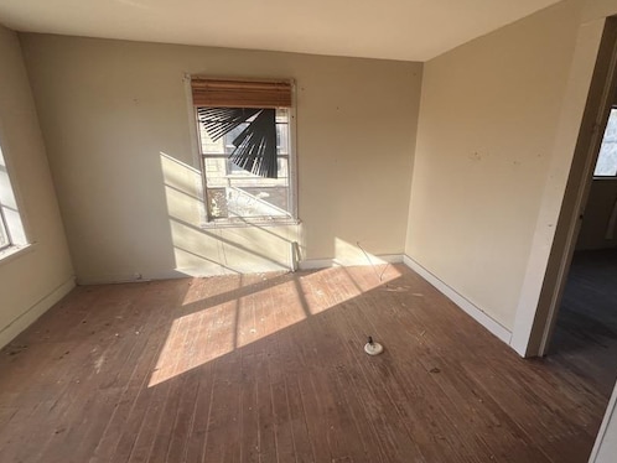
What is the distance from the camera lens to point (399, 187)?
392cm

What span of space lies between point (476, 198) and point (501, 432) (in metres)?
1.86

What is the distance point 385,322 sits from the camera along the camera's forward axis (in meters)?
2.80

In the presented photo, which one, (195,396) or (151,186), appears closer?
(195,396)

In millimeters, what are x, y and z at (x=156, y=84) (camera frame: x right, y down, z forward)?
(-1445, -1402, 3233)

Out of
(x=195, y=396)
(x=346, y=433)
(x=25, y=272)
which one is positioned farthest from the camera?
(x=25, y=272)

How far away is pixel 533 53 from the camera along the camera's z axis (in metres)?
2.16

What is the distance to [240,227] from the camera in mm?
3734

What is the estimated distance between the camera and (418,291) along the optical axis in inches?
133

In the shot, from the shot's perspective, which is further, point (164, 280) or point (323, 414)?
point (164, 280)

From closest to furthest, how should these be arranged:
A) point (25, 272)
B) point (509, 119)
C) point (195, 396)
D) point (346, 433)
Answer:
point (346, 433)
point (195, 396)
point (509, 119)
point (25, 272)

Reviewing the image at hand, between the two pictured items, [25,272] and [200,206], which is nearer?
[25,272]

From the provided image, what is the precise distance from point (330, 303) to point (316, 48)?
252 centimetres

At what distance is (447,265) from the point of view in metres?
3.24

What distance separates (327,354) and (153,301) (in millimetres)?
1902

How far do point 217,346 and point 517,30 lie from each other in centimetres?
324

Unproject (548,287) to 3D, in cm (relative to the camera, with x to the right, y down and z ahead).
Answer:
(169, 40, 212)

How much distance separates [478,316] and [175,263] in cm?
322

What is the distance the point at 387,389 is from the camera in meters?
2.01

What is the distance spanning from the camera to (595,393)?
192cm

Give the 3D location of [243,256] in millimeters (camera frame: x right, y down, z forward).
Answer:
(-758, 313, 3835)

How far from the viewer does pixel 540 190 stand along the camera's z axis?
2.14m

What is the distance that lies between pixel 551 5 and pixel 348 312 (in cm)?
268
